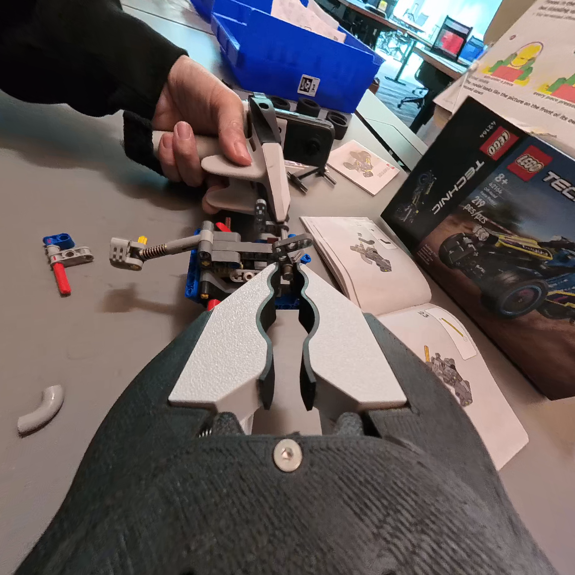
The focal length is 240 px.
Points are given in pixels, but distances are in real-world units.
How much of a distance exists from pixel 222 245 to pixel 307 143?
190 millimetres

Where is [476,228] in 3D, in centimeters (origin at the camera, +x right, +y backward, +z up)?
(18.5, -23.6, 5.7)

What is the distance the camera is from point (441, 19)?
396.1 cm

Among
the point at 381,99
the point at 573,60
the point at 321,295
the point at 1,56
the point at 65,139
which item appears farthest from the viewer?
the point at 381,99

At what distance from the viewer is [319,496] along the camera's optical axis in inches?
1.74

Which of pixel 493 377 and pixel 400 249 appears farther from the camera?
pixel 400 249

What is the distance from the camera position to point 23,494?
105 millimetres

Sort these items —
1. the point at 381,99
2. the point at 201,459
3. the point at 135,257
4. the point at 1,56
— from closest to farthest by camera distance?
the point at 201,459 < the point at 135,257 < the point at 1,56 < the point at 381,99

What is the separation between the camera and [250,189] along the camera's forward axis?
206mm

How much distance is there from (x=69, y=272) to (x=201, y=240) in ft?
0.341

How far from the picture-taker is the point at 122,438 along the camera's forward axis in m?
0.056

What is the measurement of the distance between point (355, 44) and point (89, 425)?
77.9 cm

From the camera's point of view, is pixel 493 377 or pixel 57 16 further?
pixel 493 377

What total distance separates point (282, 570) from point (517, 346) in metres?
0.299

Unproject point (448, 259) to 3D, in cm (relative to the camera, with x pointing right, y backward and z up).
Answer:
(17.6, -26.5, 3.0)

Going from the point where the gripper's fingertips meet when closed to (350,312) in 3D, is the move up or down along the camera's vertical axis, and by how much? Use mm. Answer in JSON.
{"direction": "down", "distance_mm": 24}

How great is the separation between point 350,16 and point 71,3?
11.720 ft

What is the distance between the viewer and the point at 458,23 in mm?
2998

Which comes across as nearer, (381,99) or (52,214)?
(52,214)

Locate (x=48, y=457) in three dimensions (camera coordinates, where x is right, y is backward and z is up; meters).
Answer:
(-0.112, -0.113, -0.080)

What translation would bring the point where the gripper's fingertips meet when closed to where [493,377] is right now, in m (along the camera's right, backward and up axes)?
(0.195, -0.075, -0.100)

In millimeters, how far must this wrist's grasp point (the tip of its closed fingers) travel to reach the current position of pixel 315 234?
119

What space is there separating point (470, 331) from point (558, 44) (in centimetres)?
36.0

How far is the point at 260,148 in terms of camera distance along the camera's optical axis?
0.590 feet

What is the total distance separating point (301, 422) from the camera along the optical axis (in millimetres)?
155

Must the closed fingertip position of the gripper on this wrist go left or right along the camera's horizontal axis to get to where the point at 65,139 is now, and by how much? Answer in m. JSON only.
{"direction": "left", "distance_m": 0.216}

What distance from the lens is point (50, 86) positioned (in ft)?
0.647
